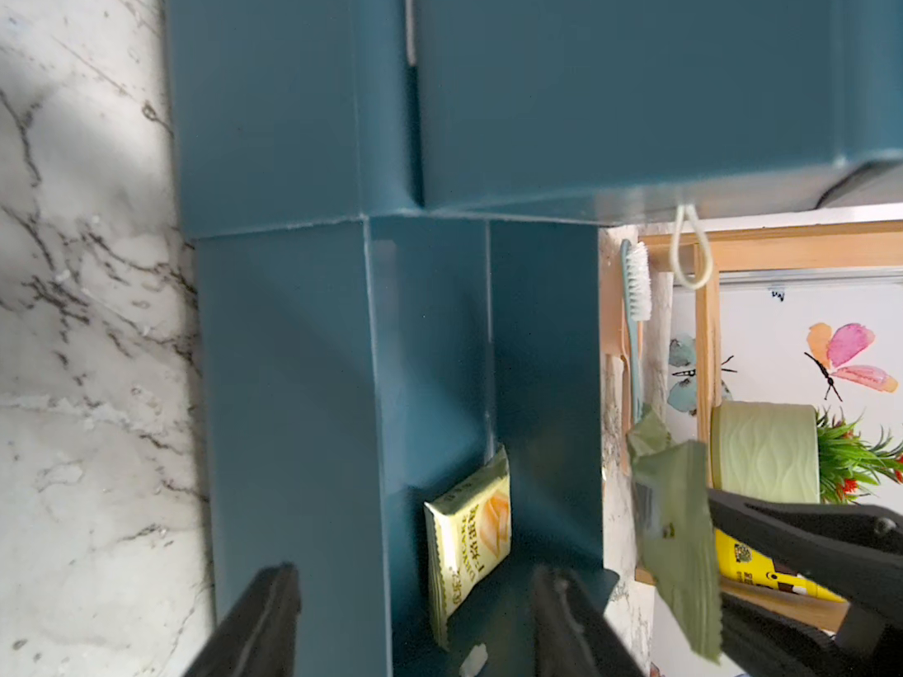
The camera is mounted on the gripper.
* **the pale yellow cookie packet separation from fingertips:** 0.14 m.
